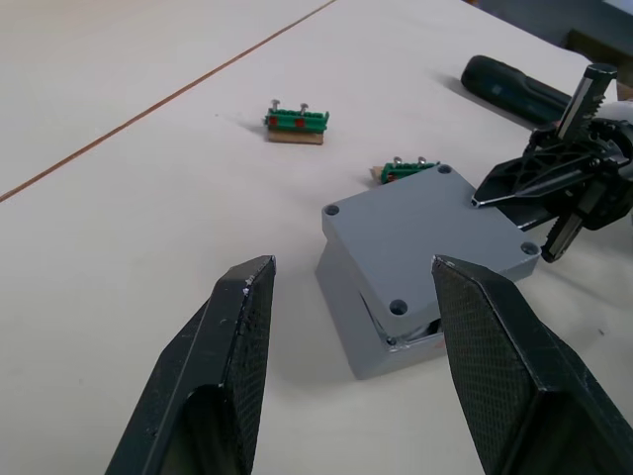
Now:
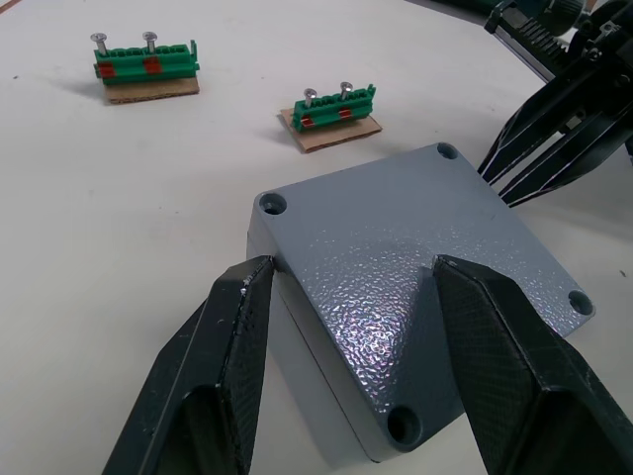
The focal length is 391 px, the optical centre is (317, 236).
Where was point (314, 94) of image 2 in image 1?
[399, 160]
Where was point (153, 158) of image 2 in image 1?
[289, 180]
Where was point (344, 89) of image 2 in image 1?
[420, 161]
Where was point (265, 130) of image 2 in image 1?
[359, 176]
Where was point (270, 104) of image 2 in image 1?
[367, 161]
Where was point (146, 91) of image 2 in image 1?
[291, 137]
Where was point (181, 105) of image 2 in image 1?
[310, 150]
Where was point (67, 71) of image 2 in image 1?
[245, 116]
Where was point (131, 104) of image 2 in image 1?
[279, 143]
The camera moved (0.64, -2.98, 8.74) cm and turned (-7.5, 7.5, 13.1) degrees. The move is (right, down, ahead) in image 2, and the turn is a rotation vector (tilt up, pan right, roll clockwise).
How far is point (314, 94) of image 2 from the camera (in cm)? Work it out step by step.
Same point in image 1: (399, 160)
Lens distortion: small
Corrected for the turn = (399, 160) rotated by (7.5, -7.5, -13.1) degrees = (324, 96)
Parallax in x = 324 - 314 = 10 px
Pixels from centre = 324 - 317 = 7 px
Depth = (focal length · move right - pixels from centre · move ahead) / parallax = (391 · 0.64 - 7 · 8.74) / 10 = (250.24 - 61.18) / 10 = 189.06 / 10 = 18.9 cm
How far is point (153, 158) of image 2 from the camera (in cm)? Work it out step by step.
Same point in image 1: (289, 180)
Lens distortion: small
Corrected for the turn = (289, 180) rotated by (7.5, -7.5, -13.1) degrees = (217, 139)
Parallax in x = 217 - 153 = 64 px
Pixels from centre = 217 - 317 = -100 px
Depth = (focal length · move right - pixels from centre · move ahead) / parallax = (391 · 0.64 - (-100) · 8.74) / 64 = (250.24 - (-874)) / 64 = 1124.24 / 64 = 17.6 cm
